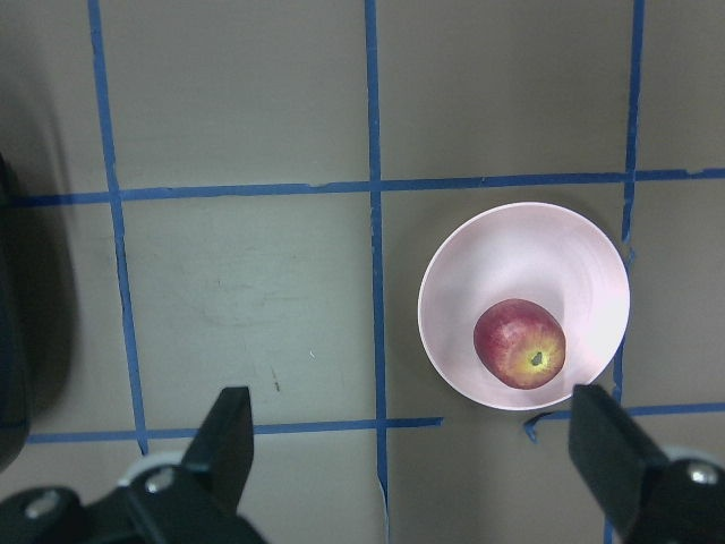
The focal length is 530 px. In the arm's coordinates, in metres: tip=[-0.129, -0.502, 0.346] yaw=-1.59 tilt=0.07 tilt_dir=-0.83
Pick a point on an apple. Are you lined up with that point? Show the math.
Apple: at (519, 342)
Spot straight below the gripper: (373, 254)
Error right in the image ≈ 0.119 m
Error up in the image ≈ -0.069 m
Image right, in the arm's axes = (cos(yaw), sin(yaw)) = (cos(-1.59), sin(-1.59)) = (-0.019, -1.000)
Image up, in the arm's axes = (-sin(yaw), cos(yaw)) = (1.000, -0.019)
Move = error right × image right + error up × image up = 0.119 × (-0.019, -1.000) + (-0.069) × (1.000, -0.019) = (-0.071, -0.118) m
New position = tip + move = (-0.129, -0.502) + (-0.071, -0.118) = (-0.200, -0.620) m
Length of the move = √((-0.071)² + (-0.118)²) = 0.138 m
Lined up (within 0.02 m)? 0.138 ≥ 0.02, so no
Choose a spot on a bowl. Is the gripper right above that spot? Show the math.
Bowl: at (537, 252)
Spot straight below the gripper: (373, 254)
Error right in the image ≈ 0.155 m
Error up in the image ≈ -0.001 m
Image right, in the arm's axes = (cos(yaw), sin(yaw)) = (cos(-1.59), sin(-1.59)) = (-0.019, -1.000)
Image up, in the arm's axes = (-sin(yaw), cos(yaw)) = (1.000, -0.019)
Move = error right × image right + error up × image up = 0.155 × (-0.019, -1.000) + (-0.001) × (1.000, -0.019) = (-0.004, -0.155) m
New position = tip + move = (-0.129, -0.502) + (-0.004, -0.155) = (-0.133, -0.657) m
Length of the move = √((-0.004)² + (-0.155)²) = 0.155 m
Lined up (within 0.02 m)? 0.155 ≥ 0.02, so no
